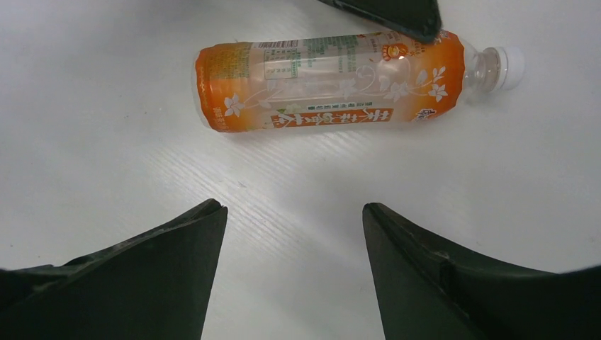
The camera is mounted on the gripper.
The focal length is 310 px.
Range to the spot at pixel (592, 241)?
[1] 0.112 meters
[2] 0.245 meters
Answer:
2
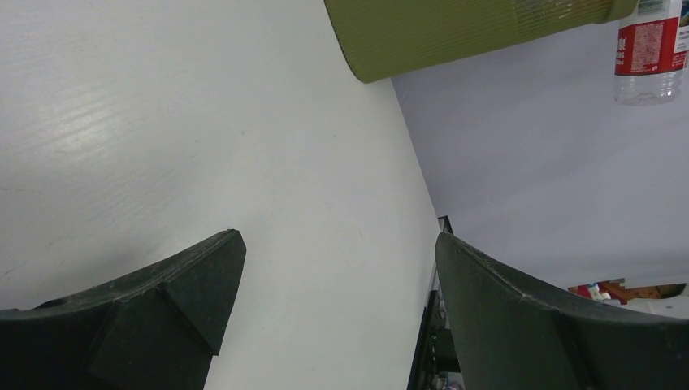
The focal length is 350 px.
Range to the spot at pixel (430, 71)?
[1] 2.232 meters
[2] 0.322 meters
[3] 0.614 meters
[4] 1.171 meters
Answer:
3
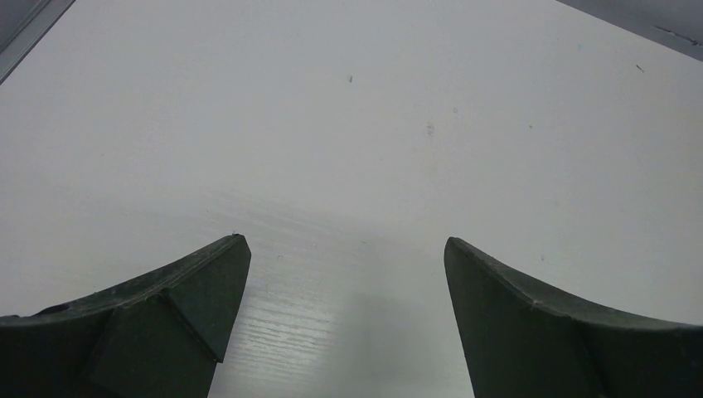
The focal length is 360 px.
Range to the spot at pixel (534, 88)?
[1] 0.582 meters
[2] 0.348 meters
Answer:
2
